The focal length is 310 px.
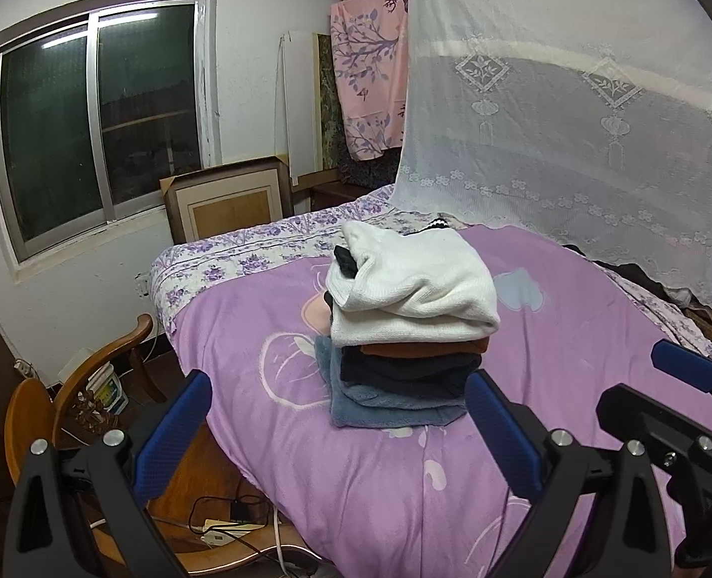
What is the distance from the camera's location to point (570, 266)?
2.307 ft

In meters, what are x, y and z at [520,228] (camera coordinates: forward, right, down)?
(0.883, 0.531, -0.191)

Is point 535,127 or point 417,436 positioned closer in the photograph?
point 417,436

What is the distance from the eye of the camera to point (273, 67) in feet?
3.995

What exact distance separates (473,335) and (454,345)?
0.028m

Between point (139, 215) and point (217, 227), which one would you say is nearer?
point (139, 215)

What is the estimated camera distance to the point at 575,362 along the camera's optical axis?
1.445 feet

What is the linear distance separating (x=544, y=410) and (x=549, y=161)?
2.554 feet

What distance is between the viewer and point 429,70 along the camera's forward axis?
887mm

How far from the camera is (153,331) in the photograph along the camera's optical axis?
1375 mm

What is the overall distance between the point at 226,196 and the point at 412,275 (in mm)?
1329

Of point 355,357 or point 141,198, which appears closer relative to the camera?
point 355,357

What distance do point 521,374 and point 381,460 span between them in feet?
0.880

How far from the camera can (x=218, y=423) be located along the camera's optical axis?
409mm

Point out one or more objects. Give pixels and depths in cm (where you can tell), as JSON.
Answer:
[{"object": "brown wooden chair", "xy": [80, 384], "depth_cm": 46.0}, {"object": "lilac fleece blanket", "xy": [343, 484], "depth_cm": 29.5}, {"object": "white lace curtain", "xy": [566, 109]}, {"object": "white plastic tub", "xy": [108, 388], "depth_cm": 105.6}, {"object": "white knitted garment", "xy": [417, 284], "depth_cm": 28.9}]

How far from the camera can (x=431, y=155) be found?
102.0 cm

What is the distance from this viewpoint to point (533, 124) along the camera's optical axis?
75.2 cm

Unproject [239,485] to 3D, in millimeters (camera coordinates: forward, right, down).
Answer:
(575, -263, 458)
